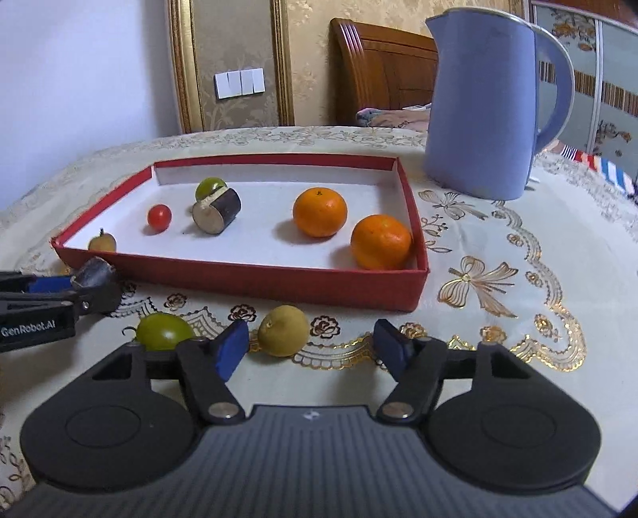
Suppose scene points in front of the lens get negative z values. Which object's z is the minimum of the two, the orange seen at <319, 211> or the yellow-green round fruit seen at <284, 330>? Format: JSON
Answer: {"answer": "the orange"}
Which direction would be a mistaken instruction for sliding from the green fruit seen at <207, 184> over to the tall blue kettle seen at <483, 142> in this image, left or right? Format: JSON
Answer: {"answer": "left"}
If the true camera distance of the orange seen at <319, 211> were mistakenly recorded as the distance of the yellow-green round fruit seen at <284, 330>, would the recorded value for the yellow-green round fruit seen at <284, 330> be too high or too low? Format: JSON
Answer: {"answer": "too high"}
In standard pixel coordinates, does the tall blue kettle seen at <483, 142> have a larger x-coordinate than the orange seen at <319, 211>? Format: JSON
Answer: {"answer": "yes"}
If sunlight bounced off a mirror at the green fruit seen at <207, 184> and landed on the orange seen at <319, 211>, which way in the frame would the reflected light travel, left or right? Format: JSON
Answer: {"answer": "right"}
